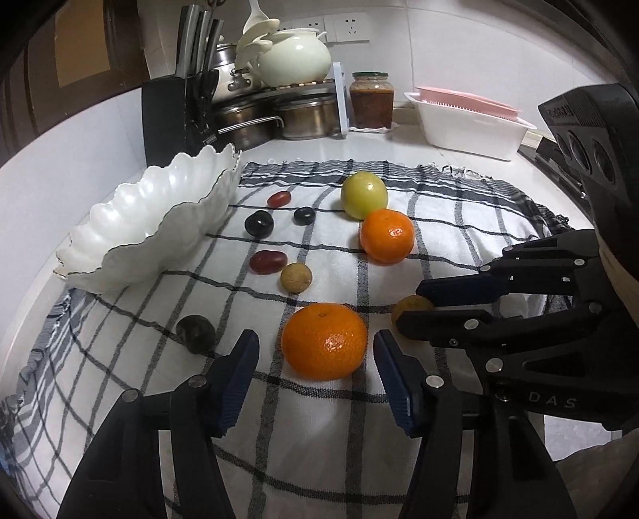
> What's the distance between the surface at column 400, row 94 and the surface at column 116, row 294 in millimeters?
Approximately 735mm.
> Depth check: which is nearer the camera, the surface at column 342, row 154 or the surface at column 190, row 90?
The surface at column 190, row 90.
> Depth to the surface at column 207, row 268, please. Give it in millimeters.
Approximately 220mm.
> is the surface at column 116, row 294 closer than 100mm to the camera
No.
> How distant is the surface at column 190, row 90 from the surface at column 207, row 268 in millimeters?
Approximately 298mm.
